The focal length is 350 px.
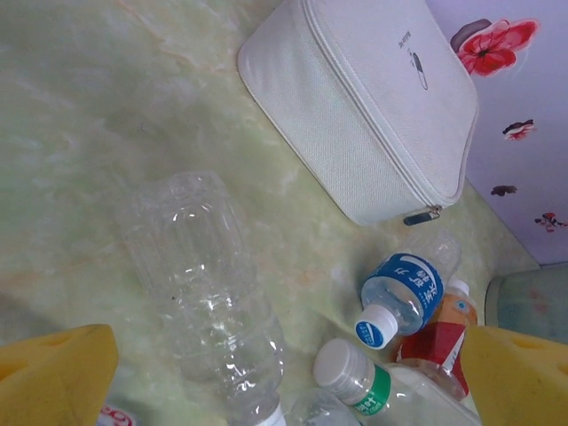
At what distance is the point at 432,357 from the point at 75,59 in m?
0.362

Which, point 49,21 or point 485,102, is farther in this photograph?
point 485,102

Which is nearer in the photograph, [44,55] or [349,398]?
[44,55]

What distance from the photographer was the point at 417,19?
1.245 ft

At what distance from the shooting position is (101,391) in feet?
0.293

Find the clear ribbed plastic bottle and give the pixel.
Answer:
(204, 284)

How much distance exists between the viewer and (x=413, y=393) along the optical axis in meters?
0.273

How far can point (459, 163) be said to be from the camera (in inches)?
13.51

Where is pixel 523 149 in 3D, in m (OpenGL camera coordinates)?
(0.393, 0.104, -0.567)

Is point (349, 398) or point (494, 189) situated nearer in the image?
point (349, 398)

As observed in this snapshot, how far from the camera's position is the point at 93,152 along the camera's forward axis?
0.211 metres

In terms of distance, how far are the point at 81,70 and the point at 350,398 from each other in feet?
0.948

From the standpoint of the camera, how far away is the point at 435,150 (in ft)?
1.031

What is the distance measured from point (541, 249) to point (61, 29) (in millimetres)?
917

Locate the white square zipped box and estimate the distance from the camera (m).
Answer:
(355,98), 0.265 m

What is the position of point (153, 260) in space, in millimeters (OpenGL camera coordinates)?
(-65, -24, -173)

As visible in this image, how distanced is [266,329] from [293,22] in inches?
8.53

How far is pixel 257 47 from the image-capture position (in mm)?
289

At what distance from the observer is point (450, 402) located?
0.291 m
